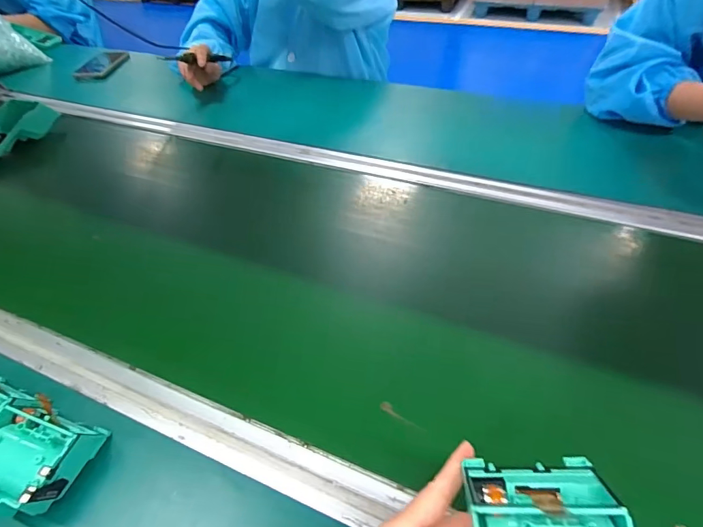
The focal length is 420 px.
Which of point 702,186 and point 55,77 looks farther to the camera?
point 55,77

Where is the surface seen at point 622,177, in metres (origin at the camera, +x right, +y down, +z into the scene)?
(0.478, -0.154, 0.782)

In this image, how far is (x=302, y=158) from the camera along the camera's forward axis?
0.687 meters

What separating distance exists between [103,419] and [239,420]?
0.117 metres

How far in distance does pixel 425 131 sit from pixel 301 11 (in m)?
0.440

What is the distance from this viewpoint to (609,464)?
0.721m

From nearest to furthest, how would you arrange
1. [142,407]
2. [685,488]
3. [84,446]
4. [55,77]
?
[84,446] < [142,407] < [685,488] < [55,77]

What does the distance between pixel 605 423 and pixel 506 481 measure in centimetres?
61.8

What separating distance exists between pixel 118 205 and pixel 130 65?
1.190 ft

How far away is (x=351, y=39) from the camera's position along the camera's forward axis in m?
0.942

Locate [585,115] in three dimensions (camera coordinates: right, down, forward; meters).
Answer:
(0.418, -0.268, 0.790)

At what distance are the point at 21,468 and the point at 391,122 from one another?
3.539 feet

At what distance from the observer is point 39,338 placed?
40.4 cm

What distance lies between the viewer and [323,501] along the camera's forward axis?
313 millimetres

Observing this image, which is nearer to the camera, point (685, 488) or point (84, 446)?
point (84, 446)

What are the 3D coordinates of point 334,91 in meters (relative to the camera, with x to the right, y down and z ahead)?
(-0.047, -0.446, 1.082)

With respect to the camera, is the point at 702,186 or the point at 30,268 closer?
the point at 702,186

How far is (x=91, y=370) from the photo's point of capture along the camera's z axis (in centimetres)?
38.2

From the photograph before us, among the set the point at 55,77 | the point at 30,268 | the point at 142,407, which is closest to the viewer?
the point at 142,407

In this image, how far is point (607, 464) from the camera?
2.370ft

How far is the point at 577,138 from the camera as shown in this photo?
80.9 cm

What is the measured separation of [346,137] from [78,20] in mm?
930

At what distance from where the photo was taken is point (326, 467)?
33.0 centimetres
